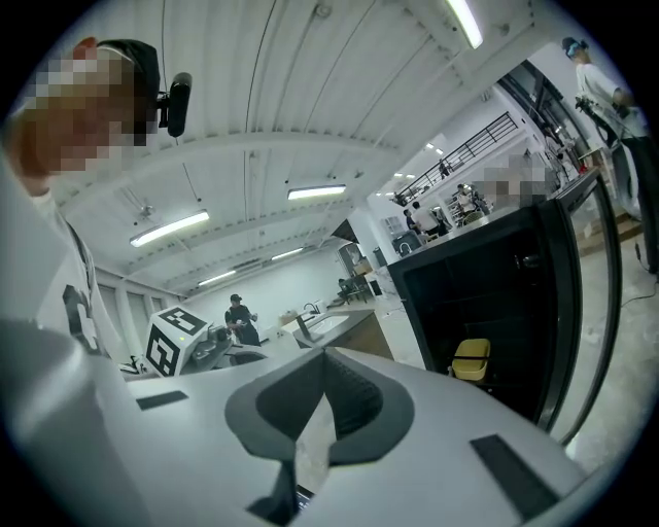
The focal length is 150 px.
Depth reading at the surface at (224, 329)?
0.6 feet
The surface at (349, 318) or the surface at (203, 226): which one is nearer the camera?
The surface at (349, 318)
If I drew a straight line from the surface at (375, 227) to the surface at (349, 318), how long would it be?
10.1 feet
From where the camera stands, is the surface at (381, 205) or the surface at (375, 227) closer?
The surface at (375, 227)
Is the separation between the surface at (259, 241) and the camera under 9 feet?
Nope
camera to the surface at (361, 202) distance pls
12.8 feet
